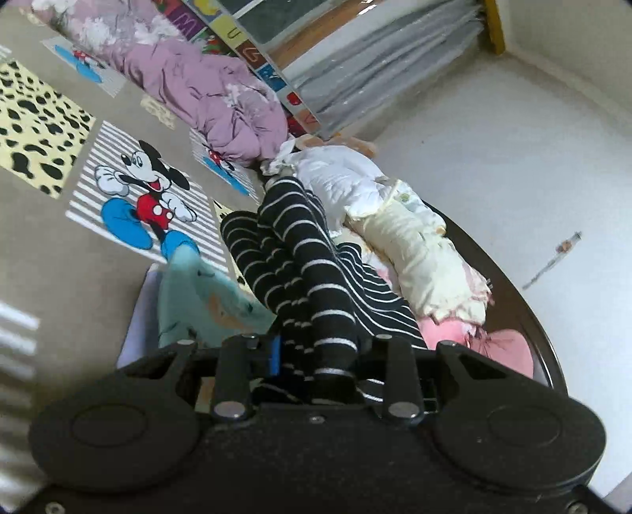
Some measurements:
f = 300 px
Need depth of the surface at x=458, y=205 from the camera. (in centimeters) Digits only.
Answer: 134.1
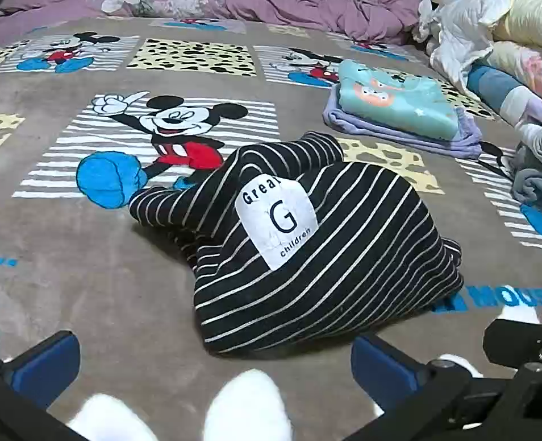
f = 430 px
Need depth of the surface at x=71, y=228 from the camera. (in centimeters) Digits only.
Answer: 36.2
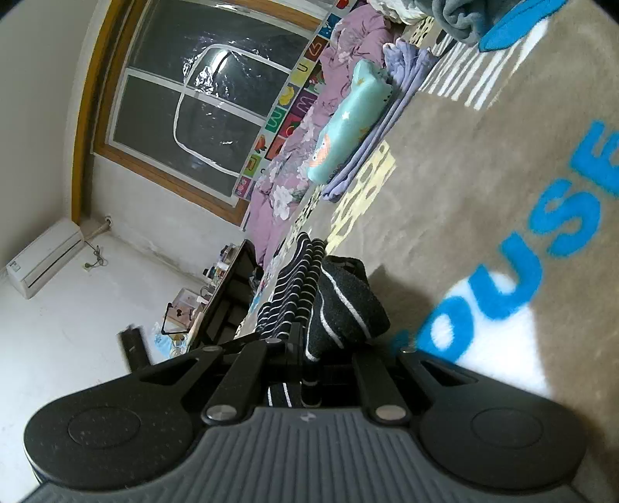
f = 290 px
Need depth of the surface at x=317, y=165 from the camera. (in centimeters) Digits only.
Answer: 42.7
